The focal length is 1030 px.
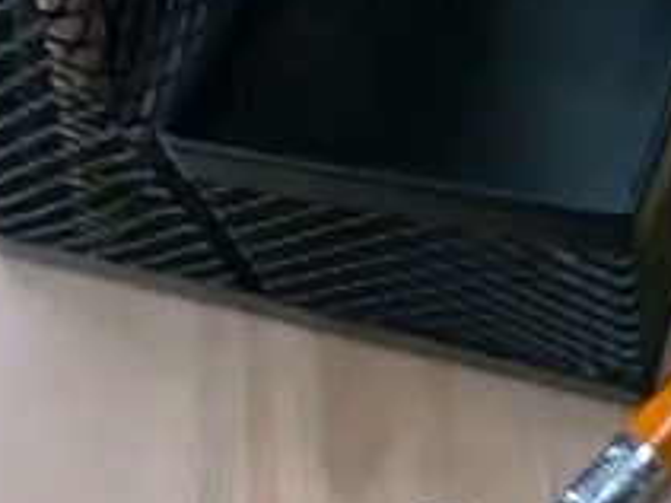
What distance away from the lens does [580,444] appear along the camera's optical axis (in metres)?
0.124

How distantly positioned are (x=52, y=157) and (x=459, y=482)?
65 mm

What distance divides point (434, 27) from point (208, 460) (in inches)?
2.94

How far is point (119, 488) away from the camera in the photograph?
14.0 cm

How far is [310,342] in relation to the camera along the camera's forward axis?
144 mm

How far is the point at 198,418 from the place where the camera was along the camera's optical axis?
0.143 m

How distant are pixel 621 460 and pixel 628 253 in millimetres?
29

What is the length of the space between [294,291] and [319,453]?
0.021 metres

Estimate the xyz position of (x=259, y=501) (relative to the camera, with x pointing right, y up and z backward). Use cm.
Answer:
(-1.0, -3.2, -13.3)

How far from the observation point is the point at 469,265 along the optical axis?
113 millimetres

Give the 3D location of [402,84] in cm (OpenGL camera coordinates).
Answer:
(1.1, 2.5, -16.0)

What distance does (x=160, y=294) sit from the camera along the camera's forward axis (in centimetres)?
15.7

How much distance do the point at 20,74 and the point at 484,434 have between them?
6.8 centimetres

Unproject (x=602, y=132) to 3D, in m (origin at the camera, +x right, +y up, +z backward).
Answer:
(0.038, 0.017, -0.144)

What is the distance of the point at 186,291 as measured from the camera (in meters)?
0.154

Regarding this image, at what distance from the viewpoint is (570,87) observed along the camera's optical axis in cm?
15.0

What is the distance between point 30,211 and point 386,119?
0.168 feet

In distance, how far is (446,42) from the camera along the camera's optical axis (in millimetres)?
162
